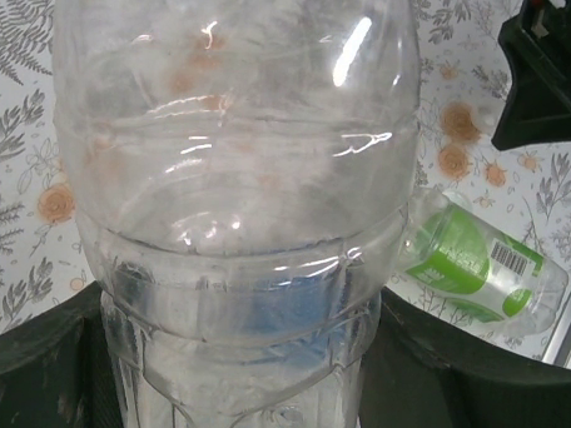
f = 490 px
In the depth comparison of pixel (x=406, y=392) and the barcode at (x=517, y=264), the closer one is pixel (x=406, y=392).
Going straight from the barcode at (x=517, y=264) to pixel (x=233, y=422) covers 32.9 centimeters.
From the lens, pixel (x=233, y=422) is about 7.5 centimeters away.
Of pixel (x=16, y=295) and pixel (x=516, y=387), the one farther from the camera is pixel (x=16, y=295).
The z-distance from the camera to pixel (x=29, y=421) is 7.2 centimeters.
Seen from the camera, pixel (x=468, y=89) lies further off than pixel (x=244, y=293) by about 40.0 centimeters.
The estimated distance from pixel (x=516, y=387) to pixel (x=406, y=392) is 3.6 centimeters.
